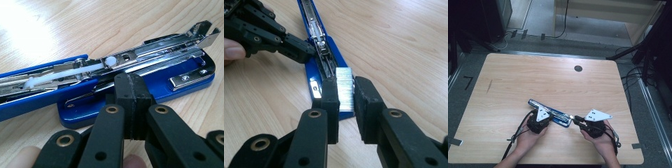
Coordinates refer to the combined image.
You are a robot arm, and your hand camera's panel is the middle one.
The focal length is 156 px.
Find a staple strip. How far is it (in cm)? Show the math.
Location: (345, 89)
Edges: (343, 67), (347, 111)
Span in pixels = √((347 − 343)² + (111 − 67)²) = 44 px
Actual span ≈ 2.8 cm
Depth = focal length × actual span ÷ span in pixels = 156 × 2.8 ÷ 44 = 9.9 cm
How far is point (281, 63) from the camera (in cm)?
22.5
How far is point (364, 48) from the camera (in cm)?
24.1
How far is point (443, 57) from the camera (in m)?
0.227
